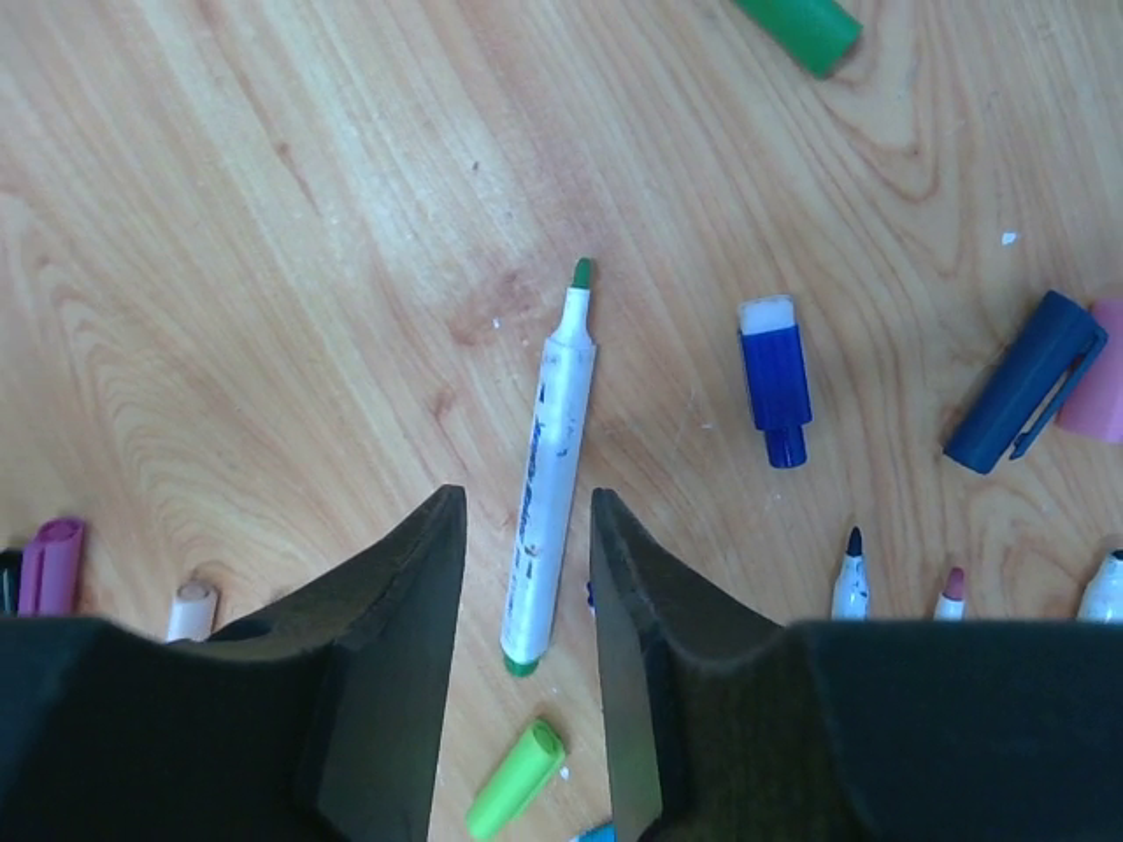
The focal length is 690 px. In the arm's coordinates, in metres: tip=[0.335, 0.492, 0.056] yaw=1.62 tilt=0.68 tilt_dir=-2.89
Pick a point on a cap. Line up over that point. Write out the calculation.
Cap: pixel (1062, 337)
Going straight down, the gripper lands at: (544, 477)
Gap right in the image ≈ 0.113 m
Gap up in the image ≈ 0.037 m
Image right, in the arm's axes = (cos(yaw), sin(yaw)) = (cos(1.62), sin(1.62)) = (-0.049, 0.999)
Image up, in the arm's axes = (-sin(yaw), cos(yaw)) = (-0.999, -0.049)
Move = gap right × image right + gap up × image up = 0.113 × (-0.049, 0.999) + 0.037 × (-0.999, -0.049) = (-0.042, 0.111) m
Goal = tip + move = (0.335, 0.492) + (-0.042, 0.111) = (0.293, 0.603) m
Length of the move = √((-0.042)² + 0.111²) = 0.119 m
Lined up already (within 0.02 m)? 0.119 ≥ 0.02, so no
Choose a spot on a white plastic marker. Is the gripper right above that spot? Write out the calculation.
White plastic marker: pixel (571, 351)
Going straight down, the gripper lands at: (544, 477)
Gap right in the image ≈ 0.007 m
Gap up in the image ≈ 0.032 m
Image right, in the arm's axes = (cos(yaw), sin(yaw)) = (cos(1.62), sin(1.62)) = (-0.049, 0.999)
Image up, in the arm's axes = (-sin(yaw), cos(yaw)) = (-0.999, -0.049)
Move = gap right × image right + gap up × image up = 0.007 × (-0.049, 0.999) + 0.032 × (-0.999, -0.049) = (-0.032, 0.005) m
Goal = tip + move = (0.335, 0.492) + (-0.032, 0.005) = (0.303, 0.497) m
Length of the move = √((-0.032)² + 0.005²) = 0.032 m
Lined up (within 0.02 m)? 0.032 ≥ 0.02, so no
